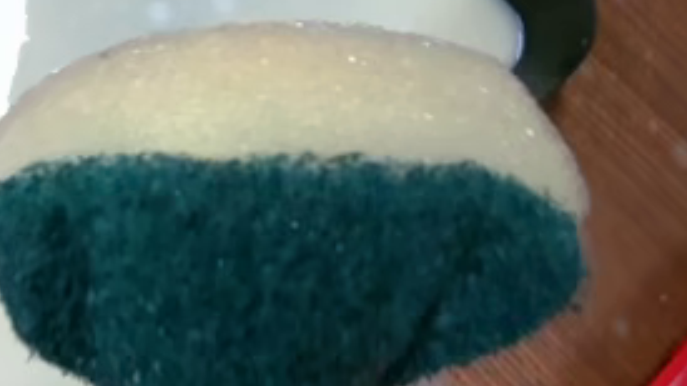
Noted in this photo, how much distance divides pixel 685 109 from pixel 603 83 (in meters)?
0.035

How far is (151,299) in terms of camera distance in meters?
0.063

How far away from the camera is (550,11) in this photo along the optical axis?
0.944 feet

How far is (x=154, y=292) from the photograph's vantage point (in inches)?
2.45

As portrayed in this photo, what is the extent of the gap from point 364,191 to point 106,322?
0.023 m

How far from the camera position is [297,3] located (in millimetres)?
291

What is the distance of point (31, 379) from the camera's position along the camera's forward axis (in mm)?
263

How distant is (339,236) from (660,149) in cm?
28.9

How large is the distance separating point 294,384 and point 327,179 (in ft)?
0.056

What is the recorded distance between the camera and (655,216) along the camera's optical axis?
32.2 centimetres

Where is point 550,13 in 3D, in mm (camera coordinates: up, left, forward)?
(63, -71, 288)

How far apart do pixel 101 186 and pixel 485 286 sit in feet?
0.108

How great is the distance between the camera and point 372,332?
0.067 m

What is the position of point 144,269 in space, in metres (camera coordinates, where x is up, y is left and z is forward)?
(-0.006, 0.015, 0.062)

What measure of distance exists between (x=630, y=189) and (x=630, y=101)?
34 mm

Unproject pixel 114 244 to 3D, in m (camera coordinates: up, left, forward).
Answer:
(-0.004, 0.018, 0.061)

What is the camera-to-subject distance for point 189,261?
0.201ft

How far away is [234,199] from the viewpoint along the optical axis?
0.060 metres
